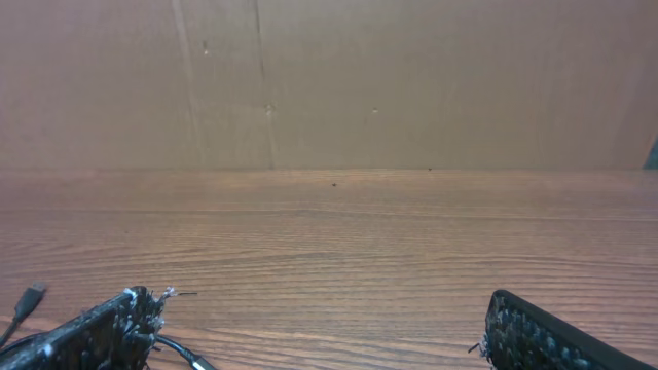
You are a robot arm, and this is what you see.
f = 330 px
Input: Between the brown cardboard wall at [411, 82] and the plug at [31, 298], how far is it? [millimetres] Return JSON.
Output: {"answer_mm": 588}
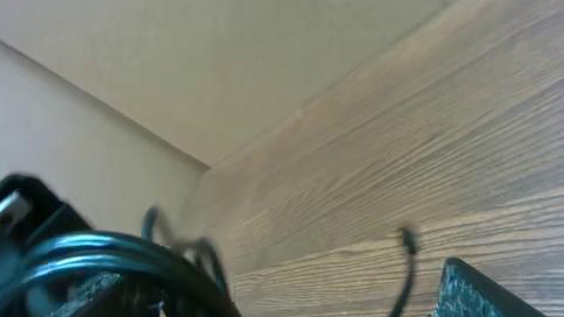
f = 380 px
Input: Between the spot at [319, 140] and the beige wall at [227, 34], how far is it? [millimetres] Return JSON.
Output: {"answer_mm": 283}
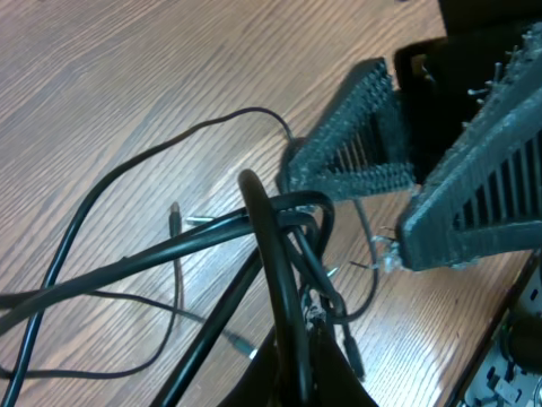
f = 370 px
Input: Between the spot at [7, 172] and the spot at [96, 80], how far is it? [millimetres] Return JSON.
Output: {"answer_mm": 138}
